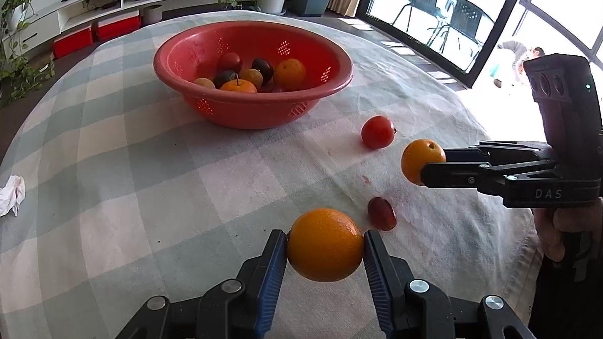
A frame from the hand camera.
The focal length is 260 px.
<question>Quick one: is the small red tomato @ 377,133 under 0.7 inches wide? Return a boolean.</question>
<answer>False</answer>
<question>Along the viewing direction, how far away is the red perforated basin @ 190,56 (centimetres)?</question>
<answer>23.6 centimetres.</answer>
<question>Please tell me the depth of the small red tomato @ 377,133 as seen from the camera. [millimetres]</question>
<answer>241 millimetres.</answer>
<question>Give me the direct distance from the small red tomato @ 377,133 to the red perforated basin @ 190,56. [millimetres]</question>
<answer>219 millimetres.</answer>
